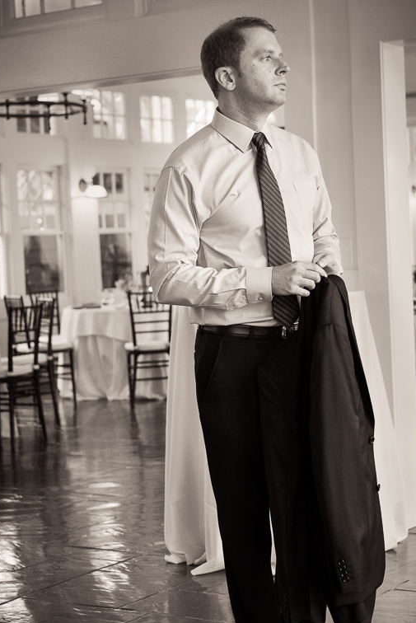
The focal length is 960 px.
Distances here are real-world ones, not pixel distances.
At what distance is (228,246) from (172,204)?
0.60ft

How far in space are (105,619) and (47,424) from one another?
194 inches

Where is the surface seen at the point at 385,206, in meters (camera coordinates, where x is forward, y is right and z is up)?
(4.45, 0.81, 0.48)

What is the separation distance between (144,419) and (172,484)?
13.6 feet

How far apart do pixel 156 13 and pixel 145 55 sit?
208 millimetres

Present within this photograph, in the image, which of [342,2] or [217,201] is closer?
[217,201]

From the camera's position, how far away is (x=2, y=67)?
5.32m

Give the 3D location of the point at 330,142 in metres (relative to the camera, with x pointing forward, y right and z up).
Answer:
(4.53, 0.57, 0.79)

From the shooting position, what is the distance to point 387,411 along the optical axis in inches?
163

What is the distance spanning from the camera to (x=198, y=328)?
2.65m

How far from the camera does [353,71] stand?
448 centimetres

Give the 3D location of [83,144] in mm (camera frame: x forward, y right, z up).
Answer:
(12780, -1638, 2195)

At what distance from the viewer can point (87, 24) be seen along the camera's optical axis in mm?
5018

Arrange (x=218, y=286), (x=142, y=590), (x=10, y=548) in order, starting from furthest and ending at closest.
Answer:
(x=10, y=548) > (x=142, y=590) > (x=218, y=286)

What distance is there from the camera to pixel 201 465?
4.01 m

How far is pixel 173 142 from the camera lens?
14.1m

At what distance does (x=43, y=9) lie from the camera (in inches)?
207

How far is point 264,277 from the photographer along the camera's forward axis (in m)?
2.42

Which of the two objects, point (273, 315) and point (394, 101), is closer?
point (273, 315)

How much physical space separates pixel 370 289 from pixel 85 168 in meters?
8.83

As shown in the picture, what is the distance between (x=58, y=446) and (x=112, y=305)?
333 cm

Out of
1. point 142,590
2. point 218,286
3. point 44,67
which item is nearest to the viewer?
point 218,286
